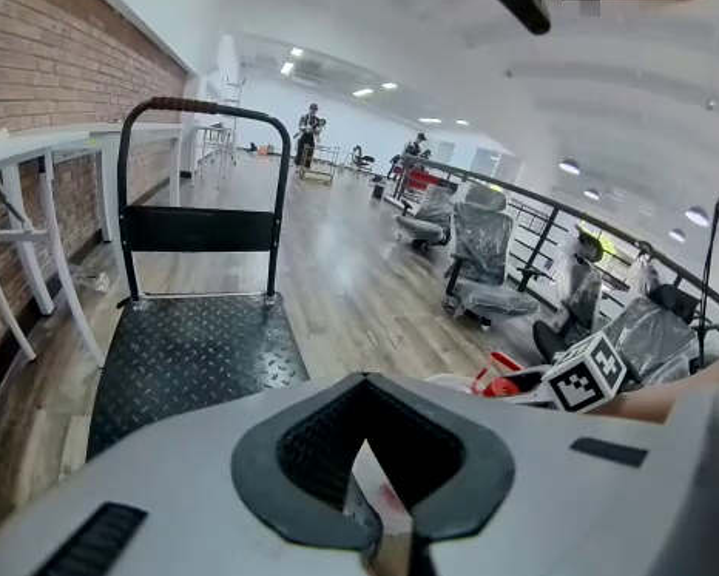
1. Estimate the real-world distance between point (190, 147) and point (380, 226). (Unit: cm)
281 centimetres
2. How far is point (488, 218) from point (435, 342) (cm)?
102 centimetres
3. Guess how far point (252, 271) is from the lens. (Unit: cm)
132 centimetres
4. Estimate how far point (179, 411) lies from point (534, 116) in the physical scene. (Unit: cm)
613 centimetres
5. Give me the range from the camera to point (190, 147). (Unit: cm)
240 centimetres
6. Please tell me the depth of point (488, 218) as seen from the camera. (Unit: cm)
155 centimetres
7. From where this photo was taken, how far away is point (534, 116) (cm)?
327 centimetres
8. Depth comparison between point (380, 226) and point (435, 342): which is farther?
point (380, 226)
